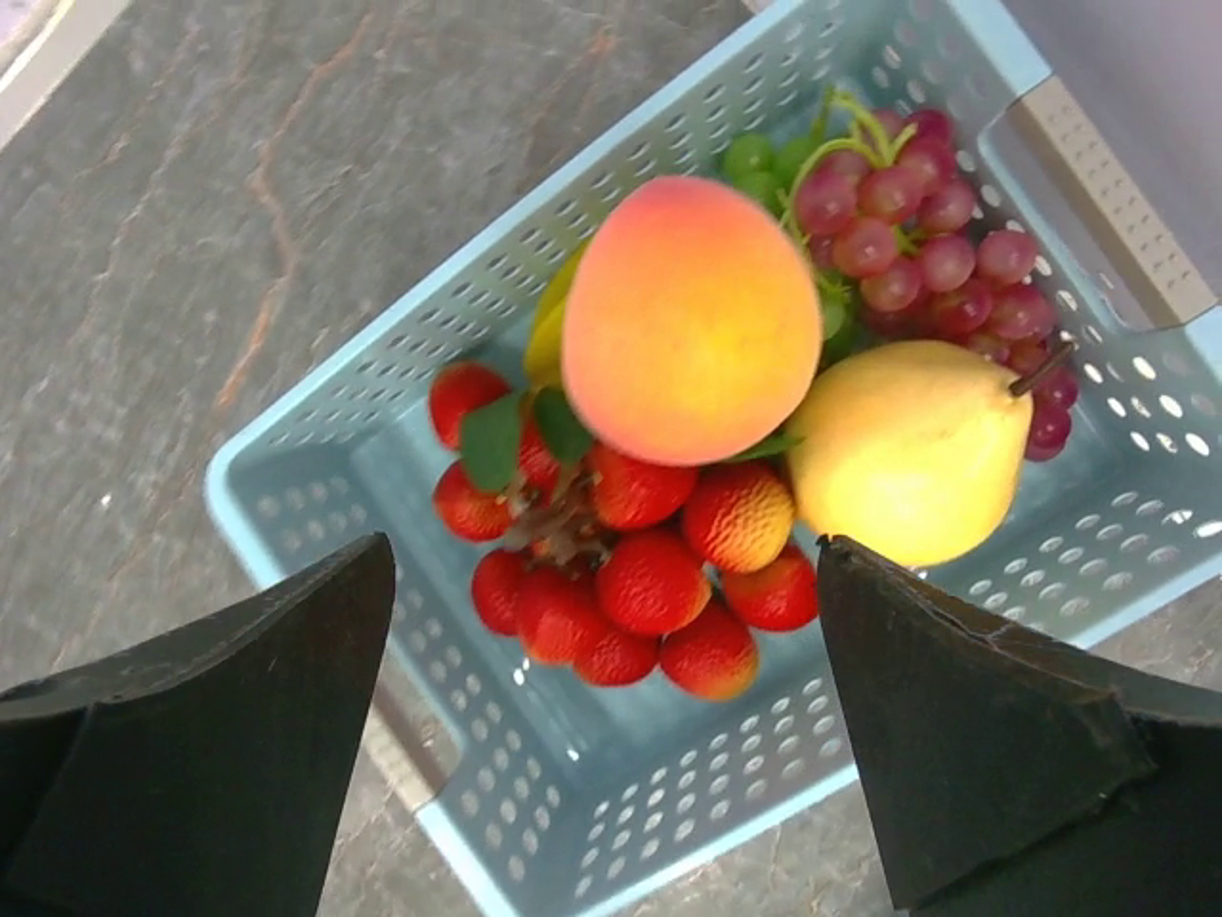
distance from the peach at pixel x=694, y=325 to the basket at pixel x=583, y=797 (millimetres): 228
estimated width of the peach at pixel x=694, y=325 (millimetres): 74
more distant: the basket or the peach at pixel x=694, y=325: basket
